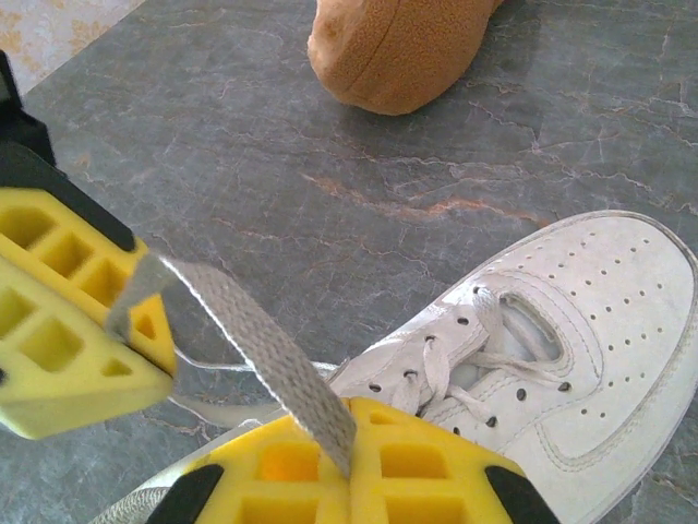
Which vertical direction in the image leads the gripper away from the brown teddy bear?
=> down
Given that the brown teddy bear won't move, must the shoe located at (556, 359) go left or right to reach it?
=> left
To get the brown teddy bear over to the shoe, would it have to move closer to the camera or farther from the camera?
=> closer
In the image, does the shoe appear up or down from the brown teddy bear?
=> down
